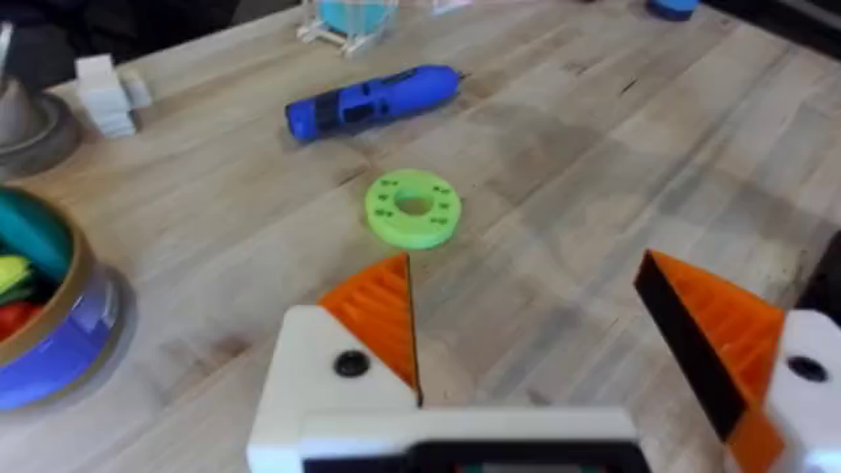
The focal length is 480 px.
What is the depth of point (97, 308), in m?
0.314
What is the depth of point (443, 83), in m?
0.545
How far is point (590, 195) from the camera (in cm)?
50.5
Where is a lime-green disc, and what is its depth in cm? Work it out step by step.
Pixel: (413, 202)
Edge pixels: (365, 209), (460, 209)
Size in pixels = 460 − 365 = 95 px
True size ≈ 8.8 cm
Depth = focal length × true size / size in pixels = 480 × 8.8 / 95 = 44.5 cm
